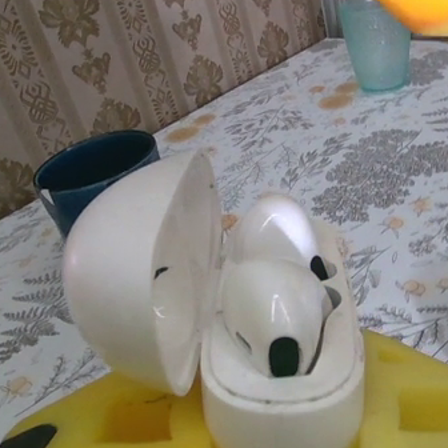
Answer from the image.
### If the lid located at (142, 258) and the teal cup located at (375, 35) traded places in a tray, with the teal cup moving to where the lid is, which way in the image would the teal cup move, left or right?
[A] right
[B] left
B

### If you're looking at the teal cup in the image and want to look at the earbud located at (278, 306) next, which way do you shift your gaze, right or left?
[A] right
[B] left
B

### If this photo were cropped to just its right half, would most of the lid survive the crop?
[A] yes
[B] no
B

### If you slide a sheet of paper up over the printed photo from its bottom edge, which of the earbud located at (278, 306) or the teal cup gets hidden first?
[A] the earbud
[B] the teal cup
A

